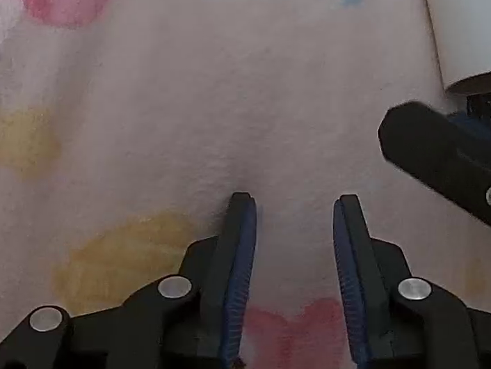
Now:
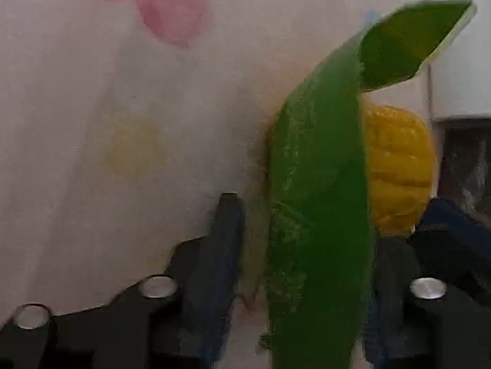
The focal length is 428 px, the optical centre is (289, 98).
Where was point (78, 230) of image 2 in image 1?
out of view
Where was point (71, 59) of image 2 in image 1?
out of view
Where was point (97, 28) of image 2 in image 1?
out of view
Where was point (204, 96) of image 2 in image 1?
[106, 79]
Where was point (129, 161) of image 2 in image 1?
[16, 154]
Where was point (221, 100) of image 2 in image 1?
[128, 82]
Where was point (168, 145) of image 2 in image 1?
[63, 136]
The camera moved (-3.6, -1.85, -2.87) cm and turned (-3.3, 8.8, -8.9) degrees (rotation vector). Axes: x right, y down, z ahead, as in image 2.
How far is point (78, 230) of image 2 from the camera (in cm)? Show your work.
Same point in image 1: out of view, so can't triangulate
Estimated depth ≈ 9.0 cm
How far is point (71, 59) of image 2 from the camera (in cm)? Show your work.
Same point in image 1: out of view, so can't triangulate
Estimated depth ≈ 9.4 cm
